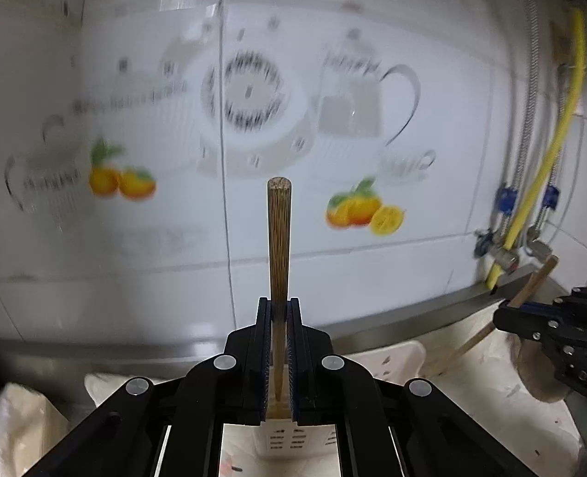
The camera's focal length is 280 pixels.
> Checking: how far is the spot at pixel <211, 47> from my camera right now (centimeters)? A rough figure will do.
18 centimeters
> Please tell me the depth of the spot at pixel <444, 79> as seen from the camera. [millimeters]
246 millimeters
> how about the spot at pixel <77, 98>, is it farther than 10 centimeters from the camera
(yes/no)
yes
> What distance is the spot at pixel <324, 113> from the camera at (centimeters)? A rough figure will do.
24 centimeters
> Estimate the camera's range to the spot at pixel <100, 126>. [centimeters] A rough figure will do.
18 centimeters
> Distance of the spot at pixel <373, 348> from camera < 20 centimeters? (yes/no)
no
